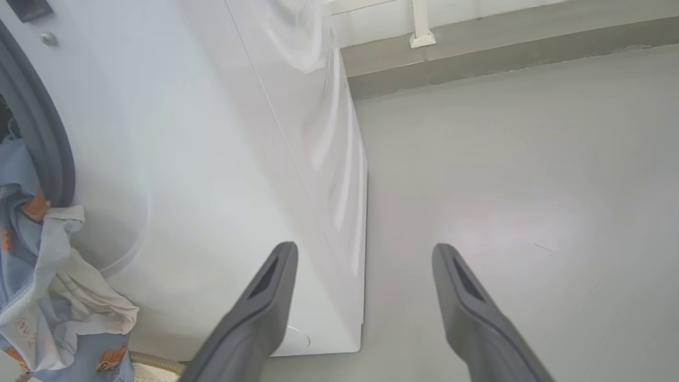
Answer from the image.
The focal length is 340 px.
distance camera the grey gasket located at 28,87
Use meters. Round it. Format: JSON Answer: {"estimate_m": 0.22}
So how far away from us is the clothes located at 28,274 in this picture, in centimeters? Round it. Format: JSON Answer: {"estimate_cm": 28}
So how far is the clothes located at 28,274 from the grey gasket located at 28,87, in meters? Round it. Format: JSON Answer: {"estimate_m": 0.16}
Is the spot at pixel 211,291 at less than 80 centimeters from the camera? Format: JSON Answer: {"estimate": true}
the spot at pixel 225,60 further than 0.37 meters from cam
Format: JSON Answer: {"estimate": false}
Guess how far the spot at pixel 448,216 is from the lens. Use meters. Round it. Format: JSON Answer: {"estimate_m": 0.60}
